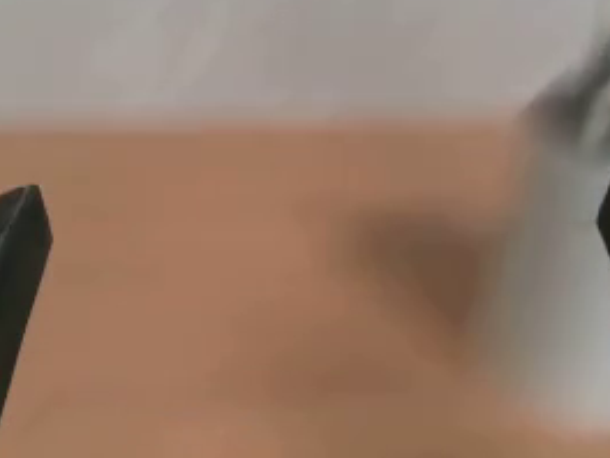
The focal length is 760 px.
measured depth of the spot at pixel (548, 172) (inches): 17.7
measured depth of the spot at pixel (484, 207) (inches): 26.0
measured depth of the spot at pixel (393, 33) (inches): 35.4
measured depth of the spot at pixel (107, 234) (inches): 23.1
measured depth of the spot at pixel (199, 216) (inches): 24.3
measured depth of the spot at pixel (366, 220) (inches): 24.7
